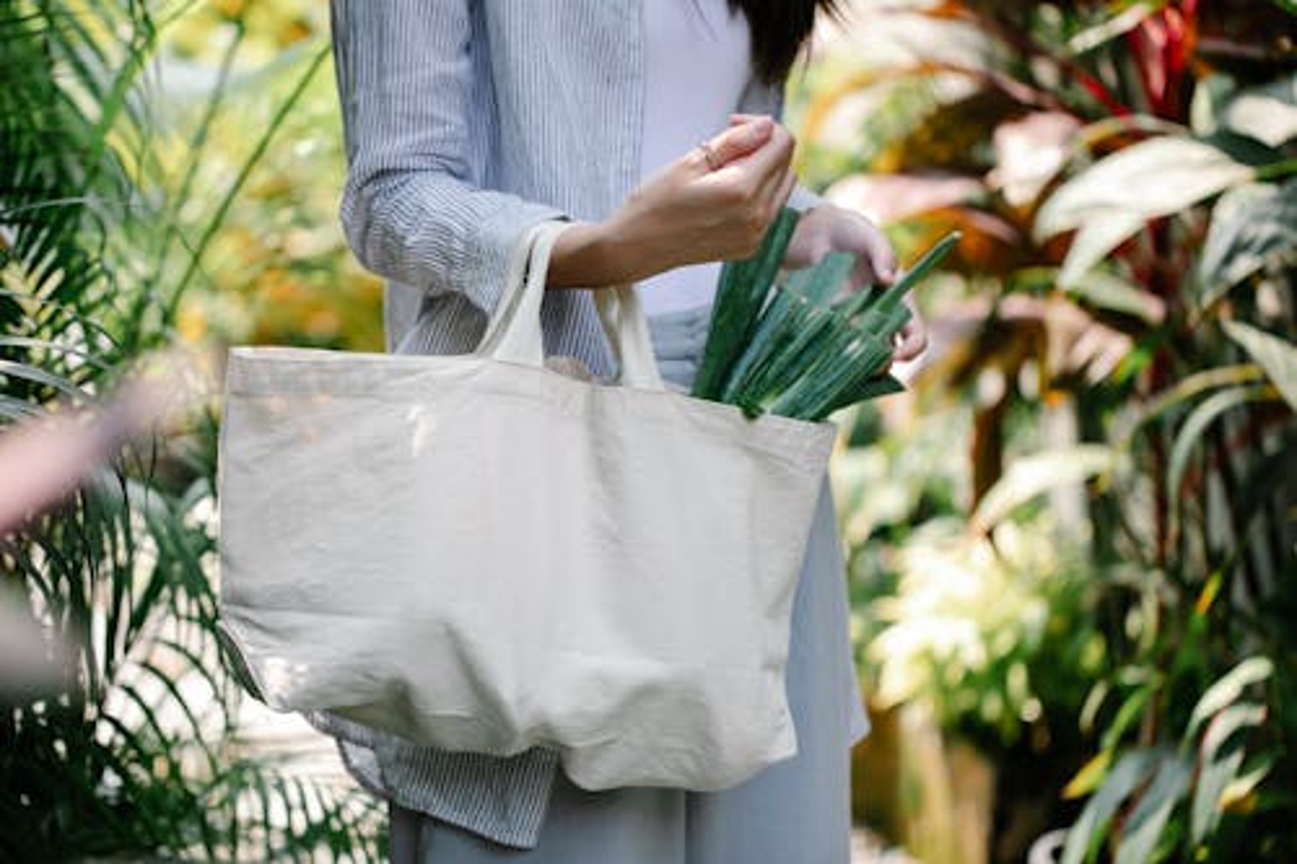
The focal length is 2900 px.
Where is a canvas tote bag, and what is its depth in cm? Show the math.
Pixel: (517, 551)
Edges: (221, 478), (787, 618)
Apparent size = sqrt((787 - 221)**2 + (618 - 478)**2) = 583 px
Physical size ~ 40.6 cm
Depth = focal length * physical size / apparent size = 2900 * 40.6 / 583 = 202.0 cm
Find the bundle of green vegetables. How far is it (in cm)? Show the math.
Pixel: (802, 333)
Edges: (699, 367), (958, 237)
Apparent size = sqrt((958 - 699)**2 + (367 - 237)**2) = 290 px
Physical size ~ 21.9 cm
Depth = focal length * physical size / apparent size = 2900 * 21.9 / 290 = 219.0 cm
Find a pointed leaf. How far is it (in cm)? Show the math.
Pixel: (1142, 185)
Edges: (1038, 214), (1249, 167)
Apparent size = sqrt((1249 - 1038)**2 + (214 - 167)**2) = 216 px
Physical size ~ 24.5 cm
Depth = focal length * physical size / apparent size = 2900 * 24.5 / 216 = 328.9 cm
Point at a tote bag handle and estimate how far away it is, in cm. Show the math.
Pixel: (525, 315)
Edges: (507, 289), (654, 359)
Apparent size = sqrt((654 - 507)**2 + (359 - 289)**2) = 163 px
Physical size ~ 11.6 cm
Depth = focal length * physical size / apparent size = 2900 * 11.6 / 163 = 206.4 cm
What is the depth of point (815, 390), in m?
2.177
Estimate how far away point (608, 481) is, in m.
2.053
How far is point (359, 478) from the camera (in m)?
2.002
